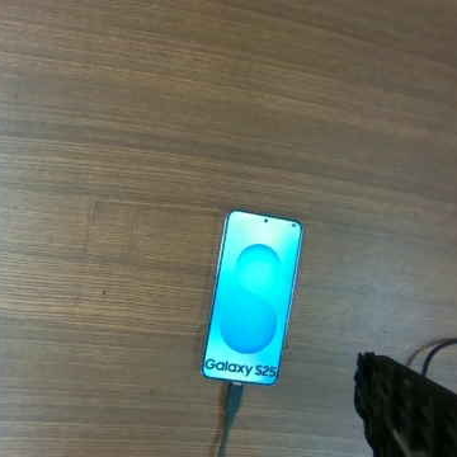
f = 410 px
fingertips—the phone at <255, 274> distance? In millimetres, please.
Around 270 mm.
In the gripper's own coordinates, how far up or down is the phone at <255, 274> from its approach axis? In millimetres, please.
119 mm down.
